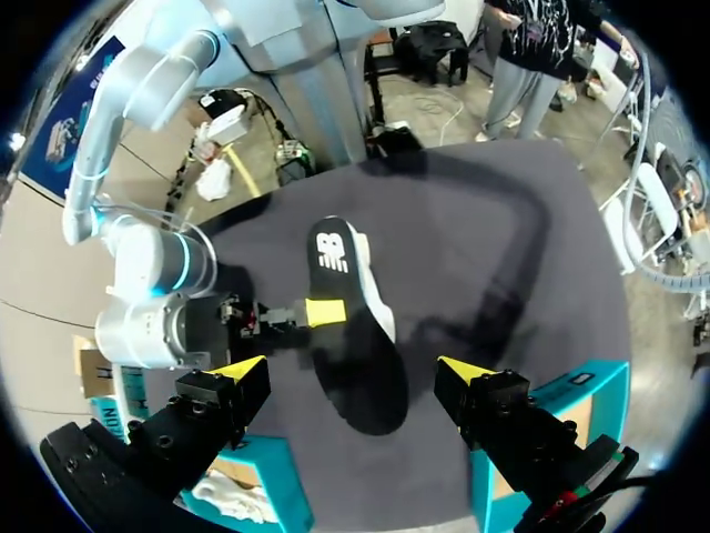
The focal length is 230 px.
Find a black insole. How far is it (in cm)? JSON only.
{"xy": [358, 365], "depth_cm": 22.5}
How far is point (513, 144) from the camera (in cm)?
49.6
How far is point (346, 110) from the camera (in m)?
0.691
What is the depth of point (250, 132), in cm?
192.1
